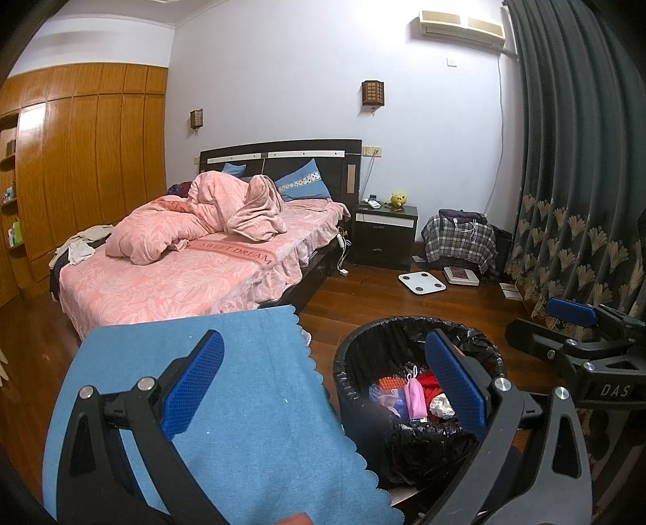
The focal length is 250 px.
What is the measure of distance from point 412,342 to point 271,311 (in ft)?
1.151

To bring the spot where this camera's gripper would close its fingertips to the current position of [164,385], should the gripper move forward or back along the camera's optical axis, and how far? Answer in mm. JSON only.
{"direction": "back", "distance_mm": 68}

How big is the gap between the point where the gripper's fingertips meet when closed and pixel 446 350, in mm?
64

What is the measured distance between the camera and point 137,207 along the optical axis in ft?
8.525

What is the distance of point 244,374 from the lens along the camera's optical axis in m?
0.404

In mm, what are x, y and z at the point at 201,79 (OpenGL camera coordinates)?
(-1591, 2376, -2205)

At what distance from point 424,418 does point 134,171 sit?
12.287 ft

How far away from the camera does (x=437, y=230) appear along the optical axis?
1.817m

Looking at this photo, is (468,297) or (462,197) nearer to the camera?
(468,297)

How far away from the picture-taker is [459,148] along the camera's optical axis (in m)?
1.746

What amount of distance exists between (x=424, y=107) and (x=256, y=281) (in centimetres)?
197.2

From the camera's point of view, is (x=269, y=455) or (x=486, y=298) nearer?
(x=269, y=455)

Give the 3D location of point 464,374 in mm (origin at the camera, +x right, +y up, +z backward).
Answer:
(52, -41, -76)

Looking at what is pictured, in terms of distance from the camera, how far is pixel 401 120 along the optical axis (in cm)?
182.9

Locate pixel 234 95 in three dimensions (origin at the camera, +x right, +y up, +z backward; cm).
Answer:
(-103.1, 192.1, -218.5)

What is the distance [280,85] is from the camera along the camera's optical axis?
200.8 cm

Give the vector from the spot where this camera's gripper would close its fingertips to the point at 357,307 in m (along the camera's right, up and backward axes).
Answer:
(0.197, -0.226, -1.372)

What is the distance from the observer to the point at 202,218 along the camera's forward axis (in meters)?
1.251

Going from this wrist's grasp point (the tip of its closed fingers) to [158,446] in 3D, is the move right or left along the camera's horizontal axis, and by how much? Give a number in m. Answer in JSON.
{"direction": "left", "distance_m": 0.042}

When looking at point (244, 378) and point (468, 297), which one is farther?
point (468, 297)

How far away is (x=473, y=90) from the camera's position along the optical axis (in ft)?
4.841

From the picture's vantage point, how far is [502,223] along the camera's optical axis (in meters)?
1.813

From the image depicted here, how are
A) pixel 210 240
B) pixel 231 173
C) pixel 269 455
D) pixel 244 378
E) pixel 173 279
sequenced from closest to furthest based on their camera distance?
pixel 269 455 → pixel 244 378 → pixel 173 279 → pixel 210 240 → pixel 231 173

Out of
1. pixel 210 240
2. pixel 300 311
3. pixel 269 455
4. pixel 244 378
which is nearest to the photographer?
pixel 269 455

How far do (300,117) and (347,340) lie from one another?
2275 mm

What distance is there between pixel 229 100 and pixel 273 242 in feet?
7.193

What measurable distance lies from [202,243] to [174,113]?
285.7cm
